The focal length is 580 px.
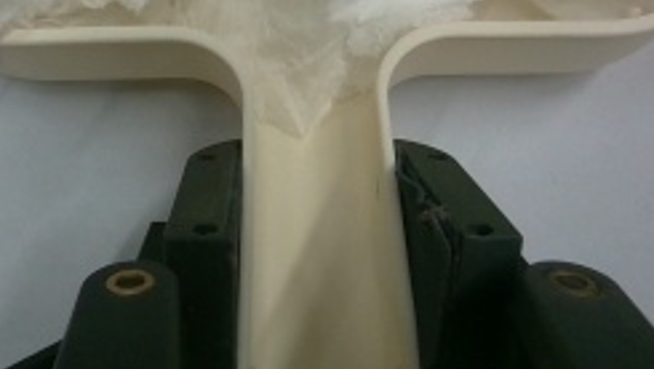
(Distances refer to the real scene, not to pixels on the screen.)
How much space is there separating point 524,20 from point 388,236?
5.2cm

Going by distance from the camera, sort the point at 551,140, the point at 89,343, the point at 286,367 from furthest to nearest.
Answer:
the point at 551,140 > the point at 286,367 > the point at 89,343

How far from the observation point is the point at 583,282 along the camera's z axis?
7.2cm

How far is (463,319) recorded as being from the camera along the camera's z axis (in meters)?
0.075

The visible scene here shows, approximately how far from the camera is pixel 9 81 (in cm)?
12.8

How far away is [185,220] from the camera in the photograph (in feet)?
0.245

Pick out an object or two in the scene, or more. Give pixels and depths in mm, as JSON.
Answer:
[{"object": "cream dustpan", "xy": [324, 292], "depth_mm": 93}]

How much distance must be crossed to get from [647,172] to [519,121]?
29 mm

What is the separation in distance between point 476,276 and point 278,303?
0.033m

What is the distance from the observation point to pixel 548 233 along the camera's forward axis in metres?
0.130

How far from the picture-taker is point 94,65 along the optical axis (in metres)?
0.099

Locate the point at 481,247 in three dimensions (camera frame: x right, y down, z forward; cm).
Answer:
(1.8, 0.8, 7.2)

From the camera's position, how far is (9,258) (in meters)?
0.117

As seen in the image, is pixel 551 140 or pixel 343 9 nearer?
pixel 343 9

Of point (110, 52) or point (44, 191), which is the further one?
point (44, 191)

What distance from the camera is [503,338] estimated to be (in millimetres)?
75

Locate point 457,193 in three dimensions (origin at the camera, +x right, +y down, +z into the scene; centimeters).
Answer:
(1.8, 0.1, 8.2)

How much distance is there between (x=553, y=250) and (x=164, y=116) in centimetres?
8.9
